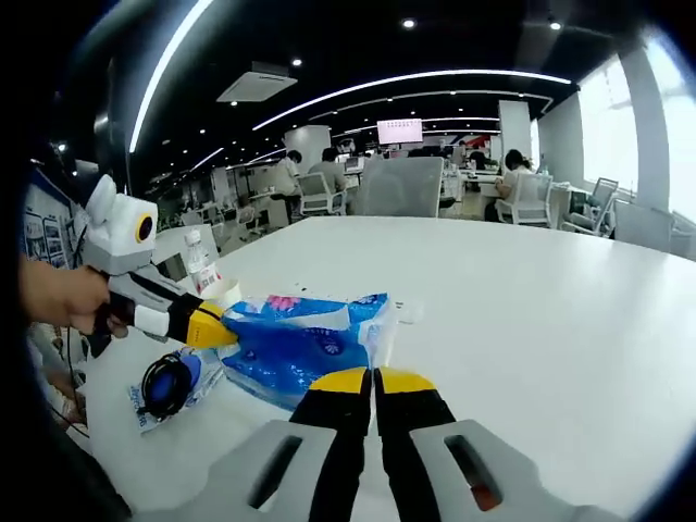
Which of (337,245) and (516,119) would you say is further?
(516,119)

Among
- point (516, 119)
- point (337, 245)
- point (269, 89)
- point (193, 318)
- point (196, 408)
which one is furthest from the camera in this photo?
point (516, 119)

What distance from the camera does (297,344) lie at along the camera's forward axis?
148 millimetres

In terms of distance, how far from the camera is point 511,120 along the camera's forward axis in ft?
10.737

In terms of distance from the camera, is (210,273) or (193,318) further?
(210,273)

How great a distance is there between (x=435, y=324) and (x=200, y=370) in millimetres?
382

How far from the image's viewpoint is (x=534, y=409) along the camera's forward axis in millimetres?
165

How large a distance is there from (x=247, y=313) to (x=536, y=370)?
1.115 feet

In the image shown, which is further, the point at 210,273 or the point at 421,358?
the point at 210,273

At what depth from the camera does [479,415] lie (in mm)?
185

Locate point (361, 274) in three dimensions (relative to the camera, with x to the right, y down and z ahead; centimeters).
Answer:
(-0.7, 2.3, 53.6)

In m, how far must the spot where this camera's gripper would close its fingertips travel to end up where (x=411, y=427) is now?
0.062

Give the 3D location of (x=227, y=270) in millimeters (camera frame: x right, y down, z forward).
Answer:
(-466, 19, 684)

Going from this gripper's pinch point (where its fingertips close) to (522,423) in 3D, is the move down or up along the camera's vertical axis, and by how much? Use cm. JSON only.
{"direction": "down", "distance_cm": 11.4}

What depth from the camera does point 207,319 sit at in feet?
0.553

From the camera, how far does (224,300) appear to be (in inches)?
13.36

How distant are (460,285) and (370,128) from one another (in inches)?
224.77

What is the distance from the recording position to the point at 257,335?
6.37 inches

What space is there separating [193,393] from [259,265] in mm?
498

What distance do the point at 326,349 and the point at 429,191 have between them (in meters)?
0.945

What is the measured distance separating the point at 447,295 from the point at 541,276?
0.246 meters

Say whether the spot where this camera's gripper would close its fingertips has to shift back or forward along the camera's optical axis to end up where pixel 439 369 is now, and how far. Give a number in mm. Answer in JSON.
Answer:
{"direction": "forward", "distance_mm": 131}

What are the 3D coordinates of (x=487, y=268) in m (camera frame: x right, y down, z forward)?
(0.290, 0.008, 0.487)

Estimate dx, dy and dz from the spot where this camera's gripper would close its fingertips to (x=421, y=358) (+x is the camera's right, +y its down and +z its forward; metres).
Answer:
(0.065, 0.070, 0.155)

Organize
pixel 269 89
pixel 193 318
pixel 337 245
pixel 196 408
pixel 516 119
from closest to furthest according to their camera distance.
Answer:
pixel 193 318 → pixel 196 408 → pixel 337 245 → pixel 269 89 → pixel 516 119

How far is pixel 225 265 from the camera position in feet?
2.389

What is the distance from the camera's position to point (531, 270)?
1.456 ft
